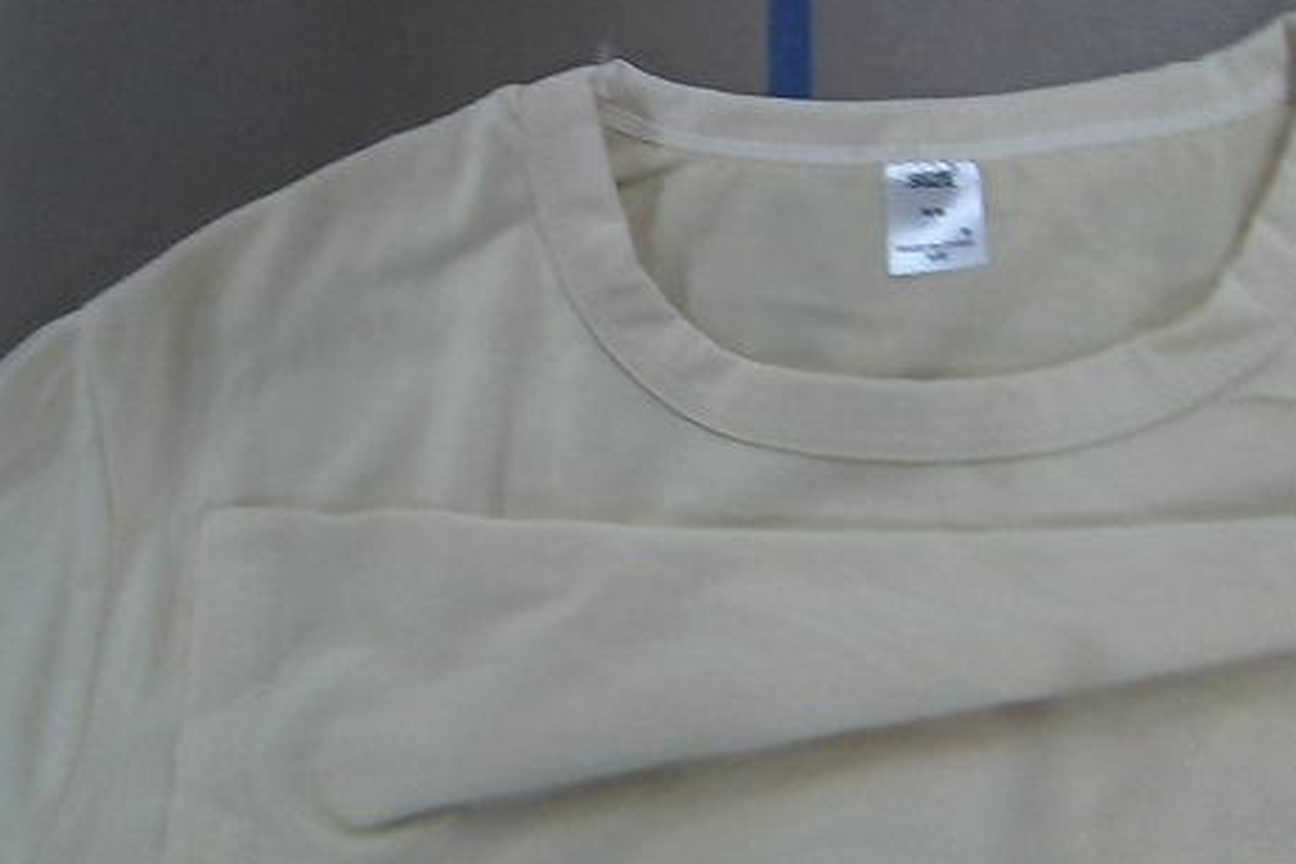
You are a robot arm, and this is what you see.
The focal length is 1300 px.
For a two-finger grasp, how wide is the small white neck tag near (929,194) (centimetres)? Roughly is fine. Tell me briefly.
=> Width-wise, the small white neck tag near (929,194) comes in at 2 cm.
